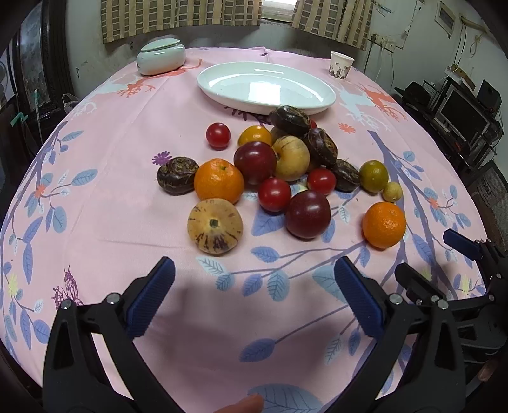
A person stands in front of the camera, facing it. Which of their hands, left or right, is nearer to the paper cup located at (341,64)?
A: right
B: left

B

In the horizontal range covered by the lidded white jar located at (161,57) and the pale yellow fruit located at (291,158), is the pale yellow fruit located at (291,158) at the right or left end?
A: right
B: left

A

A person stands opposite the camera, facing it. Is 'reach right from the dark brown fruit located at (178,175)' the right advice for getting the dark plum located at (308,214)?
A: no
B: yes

A

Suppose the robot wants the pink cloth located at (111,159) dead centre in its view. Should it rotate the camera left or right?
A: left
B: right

A

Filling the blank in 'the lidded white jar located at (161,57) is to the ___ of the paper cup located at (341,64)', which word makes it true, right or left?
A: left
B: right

A

